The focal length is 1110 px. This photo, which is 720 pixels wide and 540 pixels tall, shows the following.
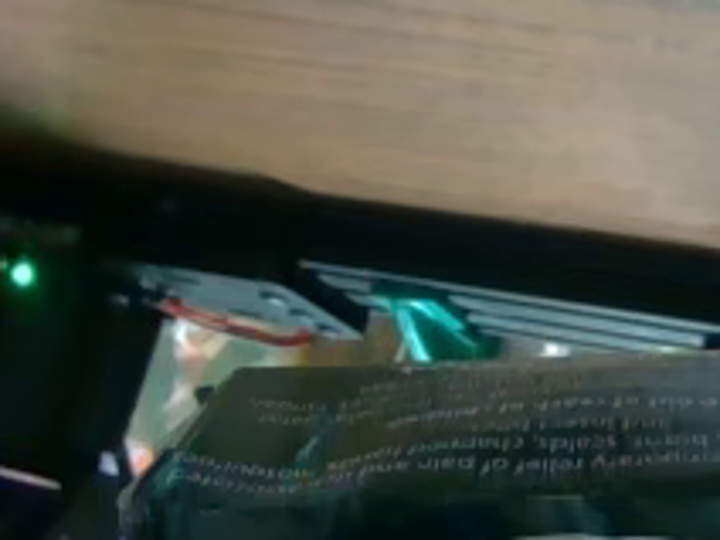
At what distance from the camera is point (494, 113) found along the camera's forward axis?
0.235 meters

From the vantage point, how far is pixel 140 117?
0.314m

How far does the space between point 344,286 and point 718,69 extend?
0.622 ft

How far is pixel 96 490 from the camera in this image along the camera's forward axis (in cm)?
38.1

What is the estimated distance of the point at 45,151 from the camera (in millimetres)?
383

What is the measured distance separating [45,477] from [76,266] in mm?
70

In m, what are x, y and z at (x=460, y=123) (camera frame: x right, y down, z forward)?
(0.023, -0.033, 0.247)

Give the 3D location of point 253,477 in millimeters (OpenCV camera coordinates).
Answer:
(-7, 14, 77)

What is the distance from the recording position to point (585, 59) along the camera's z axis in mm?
198

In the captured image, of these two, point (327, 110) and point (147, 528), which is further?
point (327, 110)

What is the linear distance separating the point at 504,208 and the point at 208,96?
81mm

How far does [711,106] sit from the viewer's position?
7.86 inches

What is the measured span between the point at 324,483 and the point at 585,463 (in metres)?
0.017

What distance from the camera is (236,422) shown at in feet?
0.283

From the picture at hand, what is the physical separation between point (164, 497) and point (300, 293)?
0.919 feet

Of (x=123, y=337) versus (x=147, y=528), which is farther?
(x=123, y=337)

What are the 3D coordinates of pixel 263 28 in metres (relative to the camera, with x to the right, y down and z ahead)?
(-0.018, -0.049, 0.231)

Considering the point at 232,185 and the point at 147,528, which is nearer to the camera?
the point at 147,528

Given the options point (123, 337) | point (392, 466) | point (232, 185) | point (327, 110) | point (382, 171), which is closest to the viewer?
point (392, 466)

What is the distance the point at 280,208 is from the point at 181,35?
0.375 ft

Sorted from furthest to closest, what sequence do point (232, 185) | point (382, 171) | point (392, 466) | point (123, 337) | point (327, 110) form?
point (123, 337) > point (232, 185) > point (382, 171) > point (327, 110) > point (392, 466)

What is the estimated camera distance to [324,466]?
0.077 meters

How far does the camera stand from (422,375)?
9.0 centimetres
